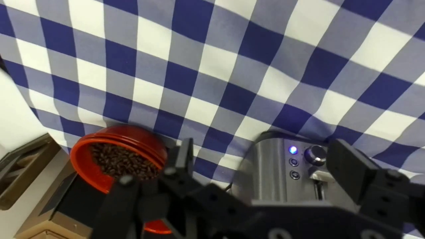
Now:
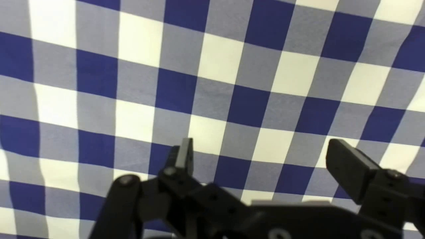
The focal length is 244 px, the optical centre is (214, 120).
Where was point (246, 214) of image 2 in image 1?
on the gripper
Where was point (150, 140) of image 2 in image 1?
[315, 42]
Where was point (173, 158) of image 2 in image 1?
on the gripper
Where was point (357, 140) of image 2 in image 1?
out of view
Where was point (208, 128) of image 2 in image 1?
[384, 40]
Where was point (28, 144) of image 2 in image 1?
[193, 26]
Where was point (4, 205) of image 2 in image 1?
[153, 80]
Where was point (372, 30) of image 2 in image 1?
out of view
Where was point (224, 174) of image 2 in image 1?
[371, 91]
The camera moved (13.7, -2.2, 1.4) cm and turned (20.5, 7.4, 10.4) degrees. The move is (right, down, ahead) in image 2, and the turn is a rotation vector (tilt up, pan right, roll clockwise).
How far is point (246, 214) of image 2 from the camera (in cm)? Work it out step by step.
In image 1: it moves with the camera, so can't triangulate
Depth by eye ≈ 8.3 cm
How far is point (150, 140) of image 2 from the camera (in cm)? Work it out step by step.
In image 1: (315, 42)
Lens distortion: small
Without the rotation = (315, 42) rotated by (-20.5, -7.4, -10.4) degrees = (269, 120)
Parallax in x = 269 - 150 = 119 px
Pixels from centre = 269 - 214 = 55 px
Depth = (focal length * move right - pixels from centre * move ahead) / parallax = (244 * 13.7 - 55 * 1.4) / 119 = (3342.8 - 77) / 119 = 3265.8 / 119 = 27.4 cm
